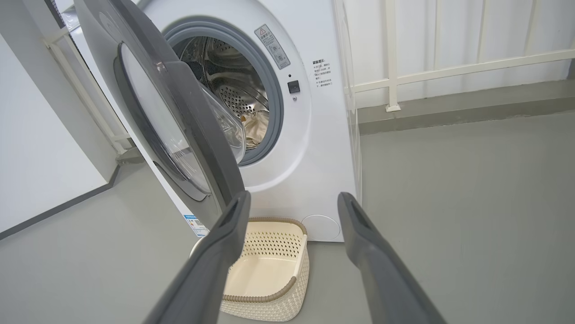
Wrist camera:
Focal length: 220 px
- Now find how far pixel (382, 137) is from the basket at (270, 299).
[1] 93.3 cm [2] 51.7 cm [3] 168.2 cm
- 1
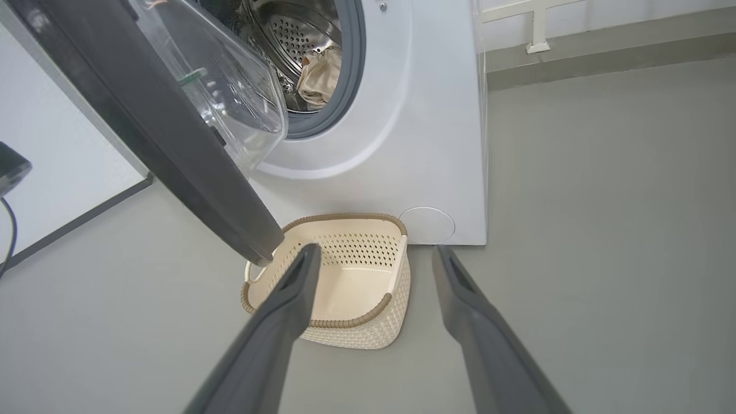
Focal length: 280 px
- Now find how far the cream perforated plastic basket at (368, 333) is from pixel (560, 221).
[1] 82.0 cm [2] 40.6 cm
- 2
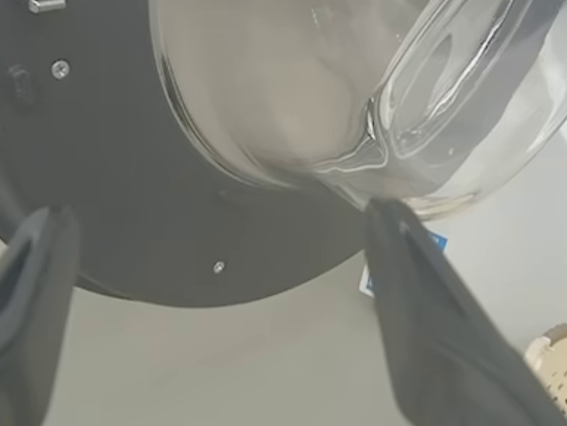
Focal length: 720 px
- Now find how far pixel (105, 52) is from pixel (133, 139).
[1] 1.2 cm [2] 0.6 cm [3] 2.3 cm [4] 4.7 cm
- 4
